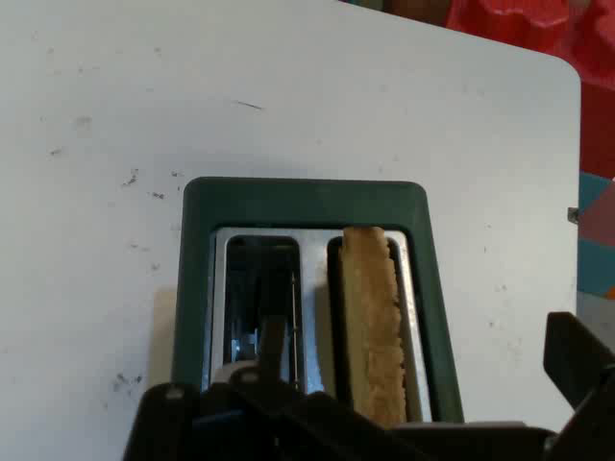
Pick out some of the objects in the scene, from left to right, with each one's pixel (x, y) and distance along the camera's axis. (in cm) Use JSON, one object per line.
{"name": "bread slice", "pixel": [372, 315], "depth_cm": 20.8}
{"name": "red plastic object", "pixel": [582, 36], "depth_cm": 68.8}

